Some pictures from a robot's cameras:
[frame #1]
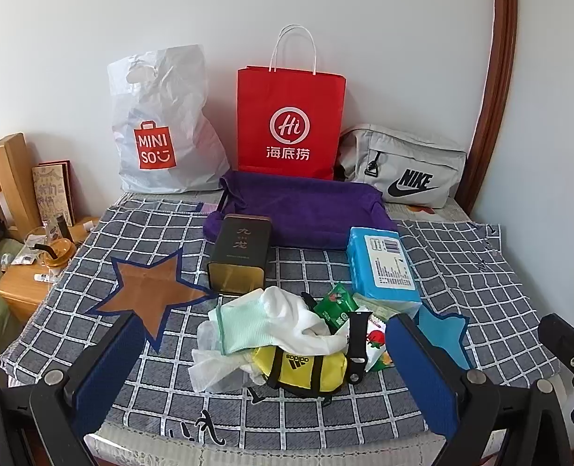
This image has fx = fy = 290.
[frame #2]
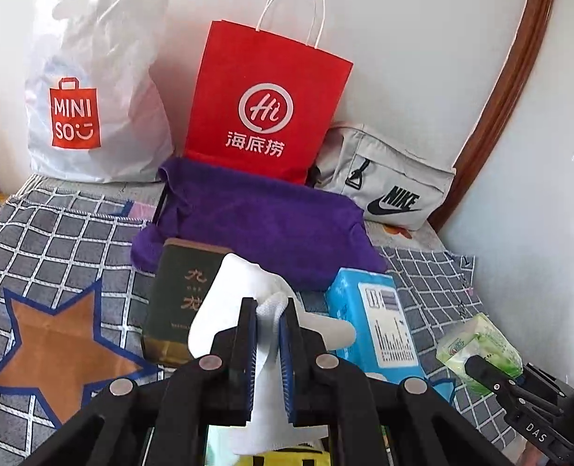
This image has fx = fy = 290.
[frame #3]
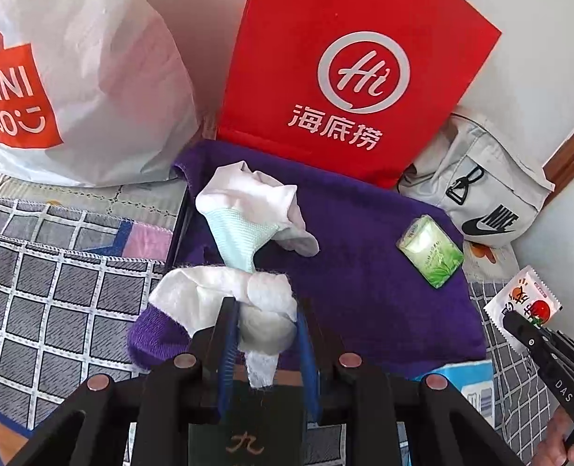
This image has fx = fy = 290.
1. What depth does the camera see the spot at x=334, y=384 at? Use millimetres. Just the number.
72
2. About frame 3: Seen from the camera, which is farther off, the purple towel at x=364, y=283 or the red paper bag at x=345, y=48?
purple towel
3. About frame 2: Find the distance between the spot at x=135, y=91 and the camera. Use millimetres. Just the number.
292
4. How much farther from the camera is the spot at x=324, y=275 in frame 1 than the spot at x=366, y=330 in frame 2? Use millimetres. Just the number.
167
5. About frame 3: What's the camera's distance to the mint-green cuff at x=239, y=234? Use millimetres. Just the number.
214
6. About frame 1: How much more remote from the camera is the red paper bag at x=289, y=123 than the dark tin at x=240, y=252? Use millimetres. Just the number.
193
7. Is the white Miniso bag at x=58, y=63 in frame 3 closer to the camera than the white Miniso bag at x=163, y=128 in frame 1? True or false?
true
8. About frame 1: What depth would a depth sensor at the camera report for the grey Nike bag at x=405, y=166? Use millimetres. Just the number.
633
